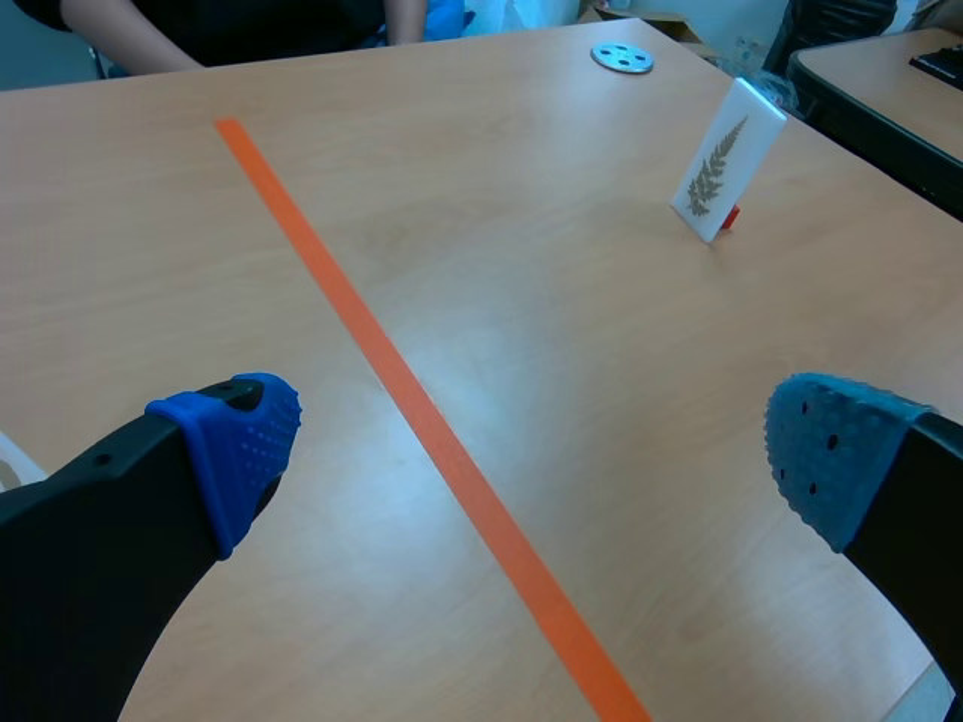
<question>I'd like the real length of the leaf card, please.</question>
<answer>10.5 centimeters</answer>
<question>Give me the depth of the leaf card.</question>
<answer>43.9 centimeters</answer>
